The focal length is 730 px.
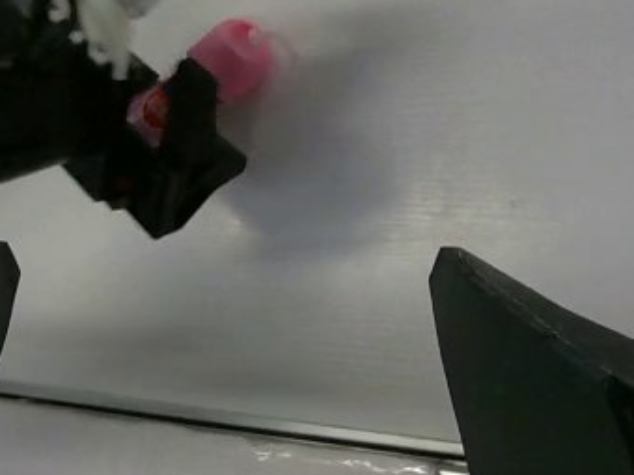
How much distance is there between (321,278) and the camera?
16.42 inches

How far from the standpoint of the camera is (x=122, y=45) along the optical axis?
307 millimetres

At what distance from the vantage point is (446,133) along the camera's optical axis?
0.392 metres

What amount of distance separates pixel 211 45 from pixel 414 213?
6.08 inches

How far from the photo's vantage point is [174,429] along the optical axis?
0.449 metres

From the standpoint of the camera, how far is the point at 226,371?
43.9 cm

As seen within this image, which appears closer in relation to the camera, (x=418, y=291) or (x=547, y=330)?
(x=547, y=330)

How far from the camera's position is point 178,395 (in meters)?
0.452

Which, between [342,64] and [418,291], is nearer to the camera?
[418,291]

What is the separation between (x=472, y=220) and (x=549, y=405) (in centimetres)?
29.2

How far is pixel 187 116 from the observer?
0.335 m

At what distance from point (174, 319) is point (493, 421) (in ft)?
1.179

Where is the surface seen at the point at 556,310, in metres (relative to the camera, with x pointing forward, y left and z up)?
(0.114, -0.035, -0.011)

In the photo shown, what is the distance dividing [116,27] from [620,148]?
239 mm

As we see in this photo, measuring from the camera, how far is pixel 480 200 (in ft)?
1.255

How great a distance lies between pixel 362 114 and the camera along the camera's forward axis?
41.3 cm

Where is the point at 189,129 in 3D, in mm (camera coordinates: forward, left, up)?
(339, 60, 51)

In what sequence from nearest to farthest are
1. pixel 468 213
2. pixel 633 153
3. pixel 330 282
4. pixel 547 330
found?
pixel 547 330
pixel 633 153
pixel 468 213
pixel 330 282

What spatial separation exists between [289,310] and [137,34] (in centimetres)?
22.1

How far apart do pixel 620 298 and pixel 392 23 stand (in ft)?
0.609

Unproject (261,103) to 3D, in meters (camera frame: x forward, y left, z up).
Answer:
(0.442, 0.034, 0.082)

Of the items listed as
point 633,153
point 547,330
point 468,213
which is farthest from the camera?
point 468,213

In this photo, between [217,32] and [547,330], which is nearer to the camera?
[547,330]
